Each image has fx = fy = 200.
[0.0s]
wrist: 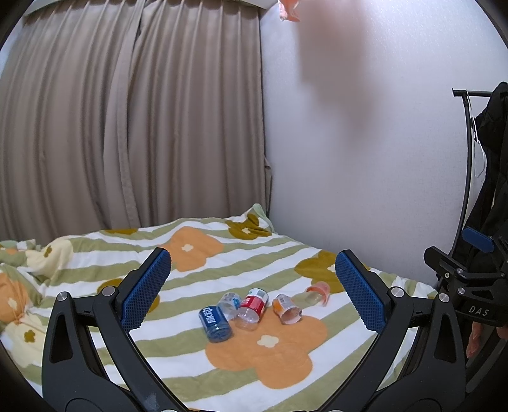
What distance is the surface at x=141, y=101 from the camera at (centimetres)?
79.4

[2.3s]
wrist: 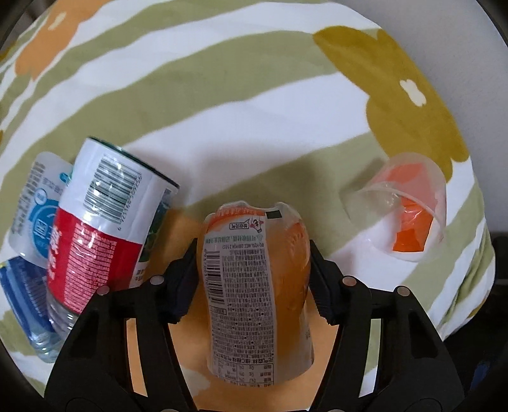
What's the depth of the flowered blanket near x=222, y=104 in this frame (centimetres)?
13.0

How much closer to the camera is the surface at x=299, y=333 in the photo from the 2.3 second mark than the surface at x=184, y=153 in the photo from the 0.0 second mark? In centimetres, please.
91.9

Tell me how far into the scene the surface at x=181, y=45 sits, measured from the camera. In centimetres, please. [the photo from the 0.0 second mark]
81.9

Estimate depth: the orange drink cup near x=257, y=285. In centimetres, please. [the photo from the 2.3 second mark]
7.3

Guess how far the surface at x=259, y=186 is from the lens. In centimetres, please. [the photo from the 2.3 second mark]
12.5

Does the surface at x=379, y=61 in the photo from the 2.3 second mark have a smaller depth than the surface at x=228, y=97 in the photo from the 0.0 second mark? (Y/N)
Y

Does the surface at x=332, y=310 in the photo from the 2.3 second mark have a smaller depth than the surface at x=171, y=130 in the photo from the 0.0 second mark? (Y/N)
Y

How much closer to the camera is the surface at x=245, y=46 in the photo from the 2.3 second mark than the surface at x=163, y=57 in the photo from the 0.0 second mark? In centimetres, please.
65.3

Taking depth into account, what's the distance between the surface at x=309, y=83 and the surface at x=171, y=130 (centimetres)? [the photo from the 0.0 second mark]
77.2

